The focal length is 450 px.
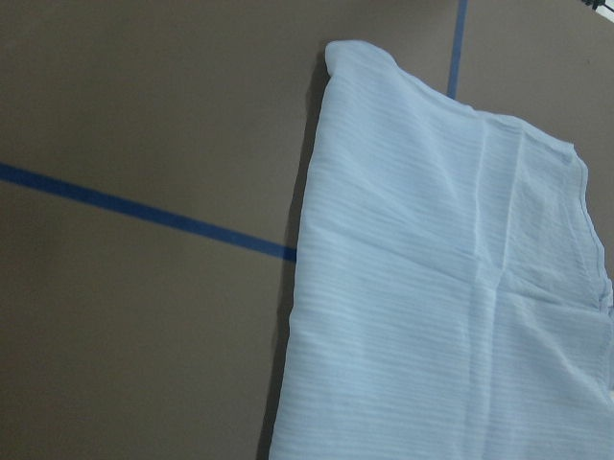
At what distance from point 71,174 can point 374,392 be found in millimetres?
256

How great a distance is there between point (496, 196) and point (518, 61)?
0.16 meters

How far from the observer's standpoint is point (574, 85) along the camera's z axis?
490mm

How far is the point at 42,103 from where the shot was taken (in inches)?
10.92

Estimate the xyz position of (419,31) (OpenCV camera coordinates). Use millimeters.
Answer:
(104, -187, 413)

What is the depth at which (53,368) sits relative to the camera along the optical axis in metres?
0.26

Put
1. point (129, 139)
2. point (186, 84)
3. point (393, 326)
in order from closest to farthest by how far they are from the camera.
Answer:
1. point (129, 139)
2. point (186, 84)
3. point (393, 326)

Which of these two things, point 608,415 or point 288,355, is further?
point 608,415

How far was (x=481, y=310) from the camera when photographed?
0.38 meters

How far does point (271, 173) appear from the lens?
329mm

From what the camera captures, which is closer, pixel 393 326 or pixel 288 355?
pixel 288 355

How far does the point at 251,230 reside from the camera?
316mm

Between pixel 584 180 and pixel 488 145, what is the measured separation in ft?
0.43

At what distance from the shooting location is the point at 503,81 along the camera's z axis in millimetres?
445

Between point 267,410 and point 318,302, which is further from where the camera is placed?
point 318,302

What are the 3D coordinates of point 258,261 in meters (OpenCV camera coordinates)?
(-0.034, 0.020, 0.314)

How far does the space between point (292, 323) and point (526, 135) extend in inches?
12.11

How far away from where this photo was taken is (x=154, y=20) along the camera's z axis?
0.32m

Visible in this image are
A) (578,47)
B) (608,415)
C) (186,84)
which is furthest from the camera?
(578,47)

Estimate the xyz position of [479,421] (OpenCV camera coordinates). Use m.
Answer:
(0.138, 0.152, 0.358)

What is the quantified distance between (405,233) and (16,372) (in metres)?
0.28

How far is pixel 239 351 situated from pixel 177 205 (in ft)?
0.35

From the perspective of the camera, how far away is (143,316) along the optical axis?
27.9cm
